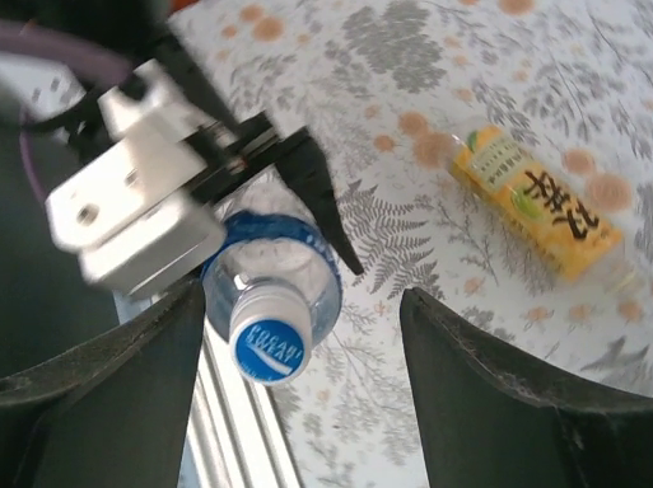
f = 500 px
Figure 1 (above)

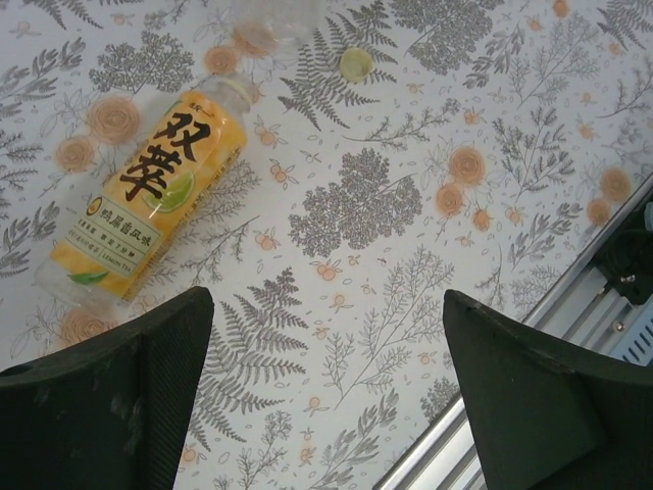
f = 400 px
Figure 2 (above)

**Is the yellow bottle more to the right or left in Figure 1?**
right

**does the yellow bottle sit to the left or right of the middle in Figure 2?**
left

